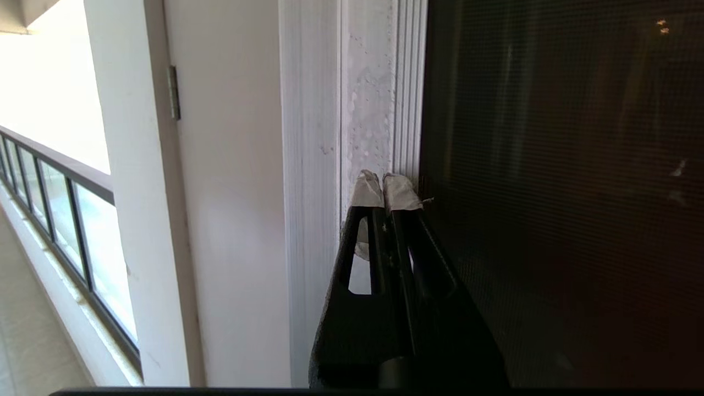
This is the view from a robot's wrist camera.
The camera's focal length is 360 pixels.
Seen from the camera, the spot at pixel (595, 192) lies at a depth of 17.1 centimetres.
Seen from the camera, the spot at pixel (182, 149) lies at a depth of 55.1 centimetres.
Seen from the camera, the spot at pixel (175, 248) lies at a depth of 65.3 centimetres.
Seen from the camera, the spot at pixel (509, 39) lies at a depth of 18.6 centimetres.
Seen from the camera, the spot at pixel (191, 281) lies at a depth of 65.5 centimetres.
